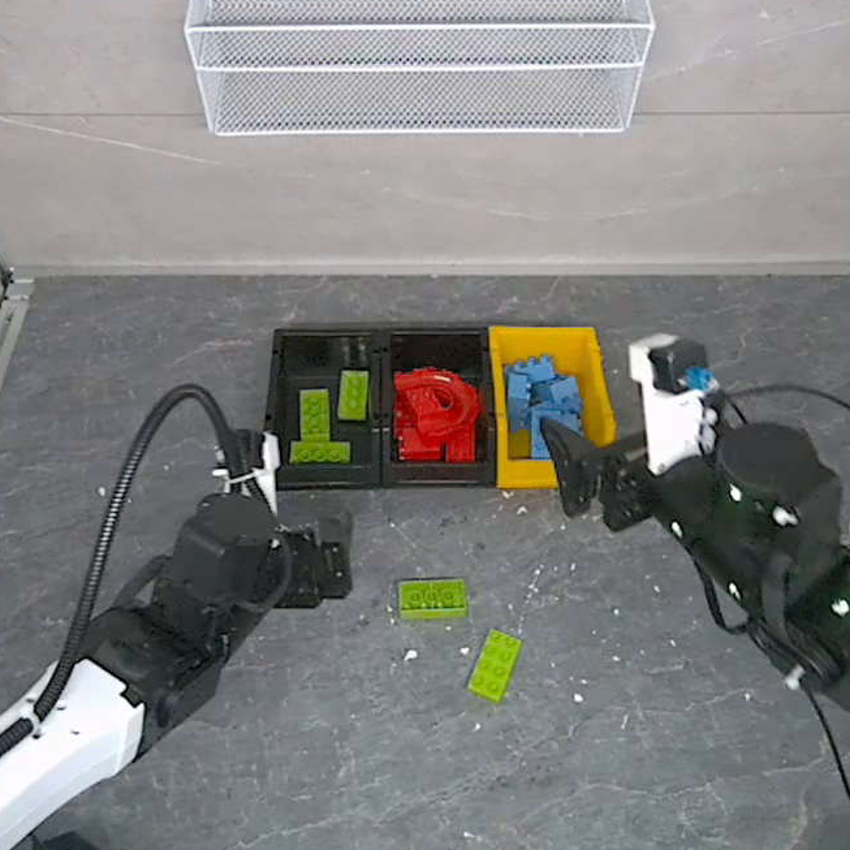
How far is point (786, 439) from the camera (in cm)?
58.6
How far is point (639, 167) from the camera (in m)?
1.149
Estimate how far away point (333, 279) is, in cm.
123.1
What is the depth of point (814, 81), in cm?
105.8
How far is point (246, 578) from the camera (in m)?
0.641
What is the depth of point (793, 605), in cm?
58.0
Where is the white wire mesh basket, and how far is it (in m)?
(523, 64), 1.014 m
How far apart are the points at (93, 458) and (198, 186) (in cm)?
35.2
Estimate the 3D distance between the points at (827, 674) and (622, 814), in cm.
34.1
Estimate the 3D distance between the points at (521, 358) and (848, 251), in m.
0.506
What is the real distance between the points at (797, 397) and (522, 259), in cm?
38.0
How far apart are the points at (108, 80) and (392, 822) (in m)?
0.807
